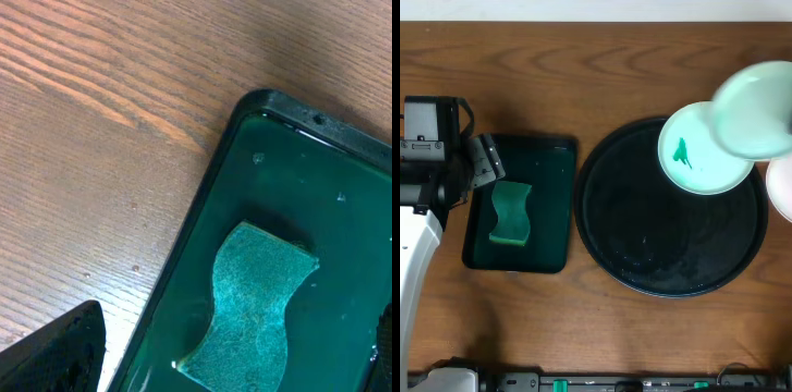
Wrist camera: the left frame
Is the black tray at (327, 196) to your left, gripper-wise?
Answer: nope
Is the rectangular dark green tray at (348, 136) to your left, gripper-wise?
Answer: nope
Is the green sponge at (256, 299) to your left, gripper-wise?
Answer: nope
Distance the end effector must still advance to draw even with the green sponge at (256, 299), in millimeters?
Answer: about 121 millimeters
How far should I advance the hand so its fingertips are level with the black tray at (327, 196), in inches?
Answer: about 7.4 inches
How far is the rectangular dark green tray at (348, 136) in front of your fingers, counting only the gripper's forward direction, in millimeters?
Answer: about 192 millimeters
